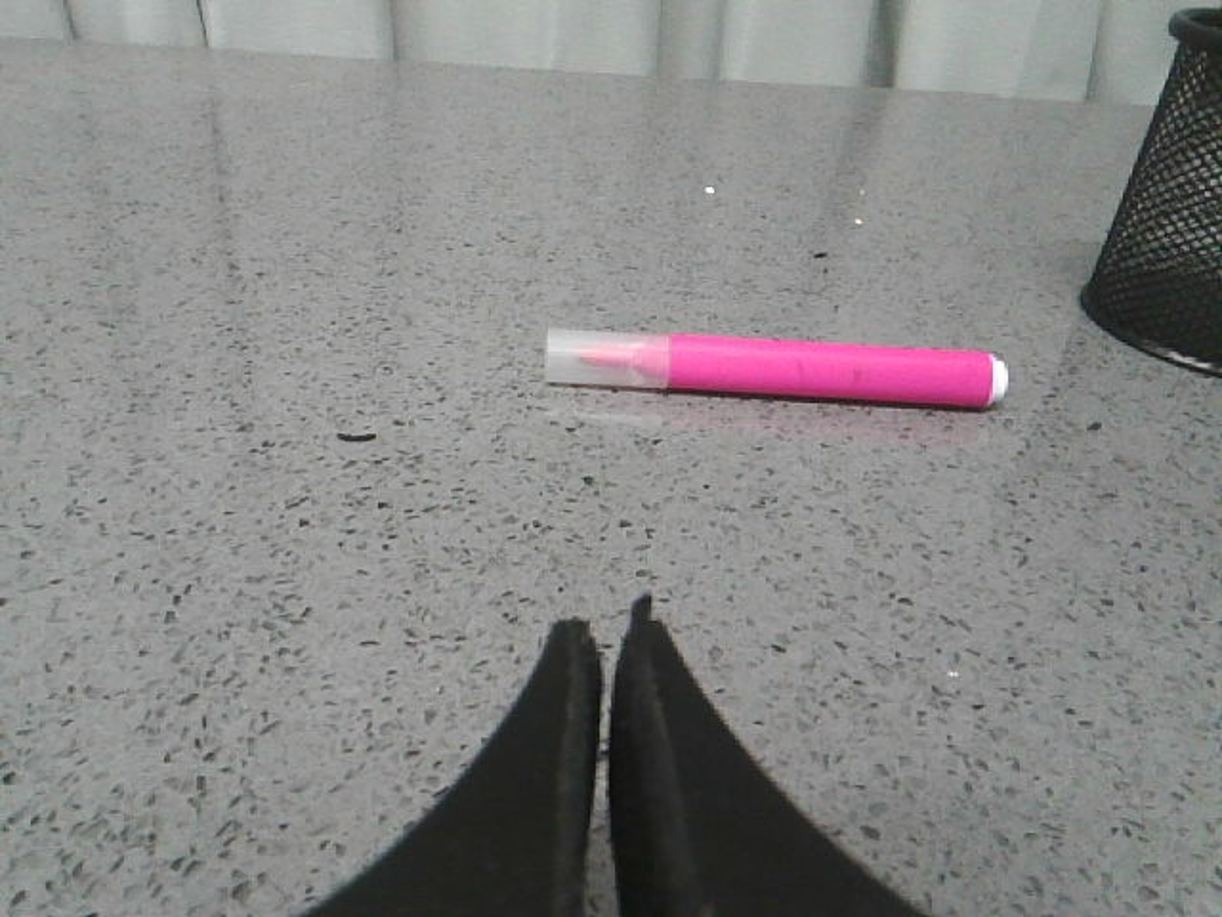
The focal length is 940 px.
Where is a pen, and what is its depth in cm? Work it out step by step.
Position in the image: (774, 363)
Edges: (544, 355), (1007, 382)
Size in pixels = √((1007 - 544)² + (382 - 355)²) = 464 px
Actual size ≈ 13.1 cm
Distance = focal length · actual size / size in pixels = 940 · 13.1 / 464 = 26.5 cm
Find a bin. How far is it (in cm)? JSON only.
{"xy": [1163, 211], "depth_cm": 29.3}
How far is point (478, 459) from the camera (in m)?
0.24
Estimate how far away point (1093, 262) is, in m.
0.37
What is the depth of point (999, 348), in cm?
30.7
